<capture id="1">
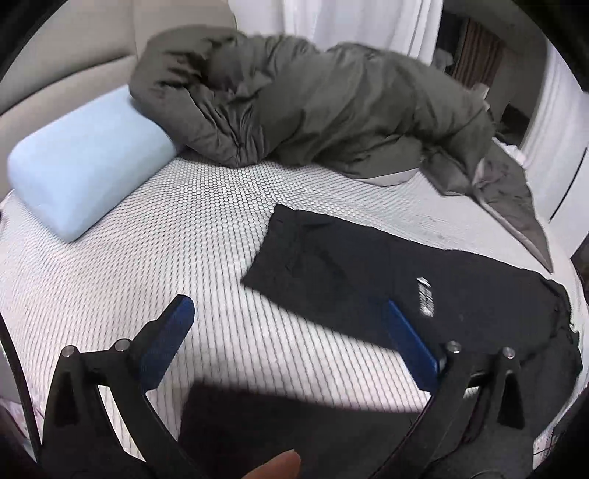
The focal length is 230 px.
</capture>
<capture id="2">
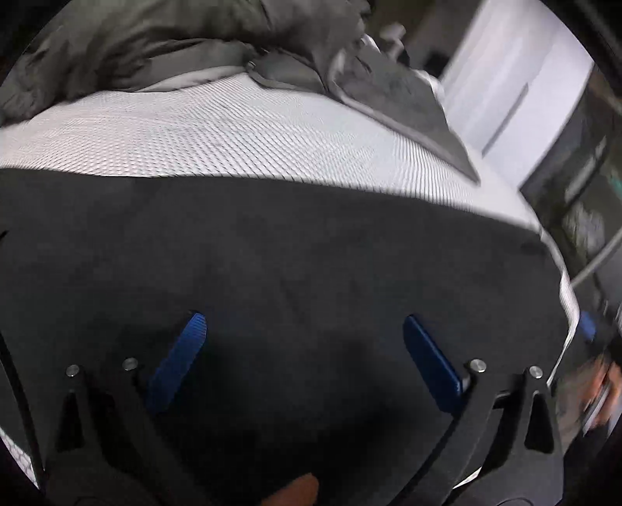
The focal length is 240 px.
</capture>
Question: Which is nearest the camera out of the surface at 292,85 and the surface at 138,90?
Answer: the surface at 138,90

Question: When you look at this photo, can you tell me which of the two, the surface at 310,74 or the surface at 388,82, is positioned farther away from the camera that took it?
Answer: the surface at 388,82

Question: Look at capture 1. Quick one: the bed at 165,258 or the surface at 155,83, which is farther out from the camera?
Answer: the surface at 155,83

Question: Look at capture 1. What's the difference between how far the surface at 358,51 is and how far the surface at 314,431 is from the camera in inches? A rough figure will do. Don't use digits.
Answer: ten inches

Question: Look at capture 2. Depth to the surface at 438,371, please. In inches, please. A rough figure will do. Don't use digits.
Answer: three inches

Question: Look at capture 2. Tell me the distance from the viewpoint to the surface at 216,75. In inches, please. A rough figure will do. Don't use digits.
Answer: sixteen inches

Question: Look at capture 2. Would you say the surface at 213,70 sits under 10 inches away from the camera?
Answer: no

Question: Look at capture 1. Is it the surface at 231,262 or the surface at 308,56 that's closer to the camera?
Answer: the surface at 231,262

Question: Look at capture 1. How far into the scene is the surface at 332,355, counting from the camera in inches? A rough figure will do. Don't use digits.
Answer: eight inches

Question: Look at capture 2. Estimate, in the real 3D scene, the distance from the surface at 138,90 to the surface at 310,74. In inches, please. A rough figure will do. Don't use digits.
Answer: sixteen inches

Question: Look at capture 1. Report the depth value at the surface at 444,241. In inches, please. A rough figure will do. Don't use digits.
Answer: fifteen inches

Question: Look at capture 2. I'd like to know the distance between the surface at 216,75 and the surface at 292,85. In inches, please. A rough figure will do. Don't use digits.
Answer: seven inches

